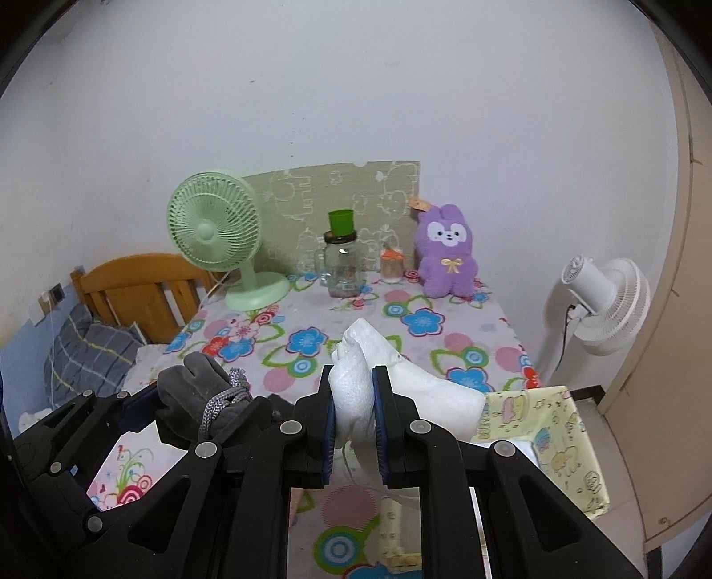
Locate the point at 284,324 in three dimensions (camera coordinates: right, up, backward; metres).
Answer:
(-0.140, -0.038, -0.541)

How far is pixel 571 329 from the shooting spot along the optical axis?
1.912 ft

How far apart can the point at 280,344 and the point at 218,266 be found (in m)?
0.216

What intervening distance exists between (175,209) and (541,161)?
33.81 inches

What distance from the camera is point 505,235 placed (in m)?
0.632

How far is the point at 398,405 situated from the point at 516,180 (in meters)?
0.700

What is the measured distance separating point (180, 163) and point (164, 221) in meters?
0.195

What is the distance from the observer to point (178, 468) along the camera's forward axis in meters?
0.055

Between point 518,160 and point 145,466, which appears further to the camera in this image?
point 518,160

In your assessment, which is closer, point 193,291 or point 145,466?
point 145,466

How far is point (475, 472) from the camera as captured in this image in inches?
2.50

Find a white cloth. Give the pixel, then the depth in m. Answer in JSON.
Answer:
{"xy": [356, 392], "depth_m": 0.109}

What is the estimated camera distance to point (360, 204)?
2.090 feet

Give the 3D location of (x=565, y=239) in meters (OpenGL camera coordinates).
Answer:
(0.619, 0.191, -0.608)

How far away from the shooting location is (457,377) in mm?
381

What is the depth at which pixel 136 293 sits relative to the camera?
2.605ft

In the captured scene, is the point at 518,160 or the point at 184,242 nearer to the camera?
the point at 184,242

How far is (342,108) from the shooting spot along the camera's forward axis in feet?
1.679
